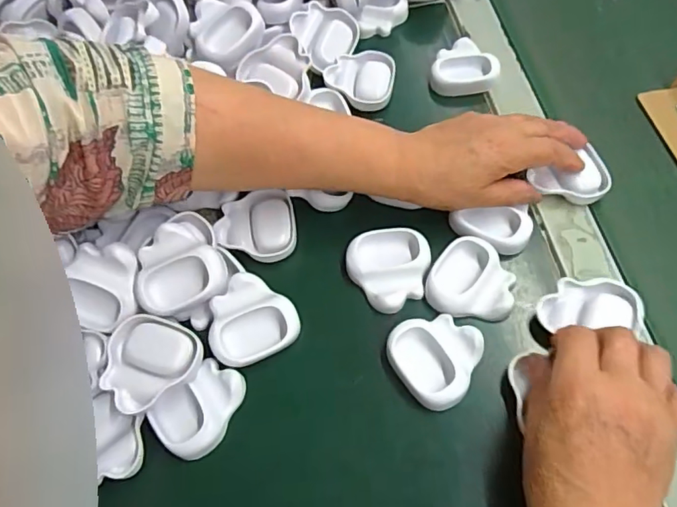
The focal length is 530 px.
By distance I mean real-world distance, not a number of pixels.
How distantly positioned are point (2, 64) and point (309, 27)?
275 mm

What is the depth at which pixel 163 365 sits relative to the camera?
349 mm

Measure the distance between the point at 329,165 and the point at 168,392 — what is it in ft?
0.61

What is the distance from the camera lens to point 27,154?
11.02 inches

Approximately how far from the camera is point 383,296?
379mm

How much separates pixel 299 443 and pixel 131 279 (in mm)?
163

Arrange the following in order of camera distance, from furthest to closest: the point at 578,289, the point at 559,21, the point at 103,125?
the point at 559,21
the point at 578,289
the point at 103,125

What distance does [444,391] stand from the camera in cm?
33.8

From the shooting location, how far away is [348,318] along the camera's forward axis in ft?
1.27

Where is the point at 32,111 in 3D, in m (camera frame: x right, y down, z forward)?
(-0.162, -0.075, 0.284)

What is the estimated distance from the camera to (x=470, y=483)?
324mm

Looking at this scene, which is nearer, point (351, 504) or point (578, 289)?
point (351, 504)

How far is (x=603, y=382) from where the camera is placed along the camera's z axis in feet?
0.91

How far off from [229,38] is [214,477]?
0.34 metres

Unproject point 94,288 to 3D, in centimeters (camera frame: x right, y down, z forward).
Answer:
(-17.0, 2.4, 37.2)

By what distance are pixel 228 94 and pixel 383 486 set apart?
0.885ft

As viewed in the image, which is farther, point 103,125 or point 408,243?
point 408,243

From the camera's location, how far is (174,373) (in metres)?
0.35

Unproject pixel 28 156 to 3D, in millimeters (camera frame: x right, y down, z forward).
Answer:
(-162, -51, 280)

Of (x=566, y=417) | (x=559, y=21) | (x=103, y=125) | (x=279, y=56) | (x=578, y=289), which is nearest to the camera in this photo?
(x=566, y=417)

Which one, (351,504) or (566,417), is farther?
(351,504)

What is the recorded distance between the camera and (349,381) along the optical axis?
36.2 centimetres

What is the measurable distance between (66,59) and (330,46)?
0.25 m
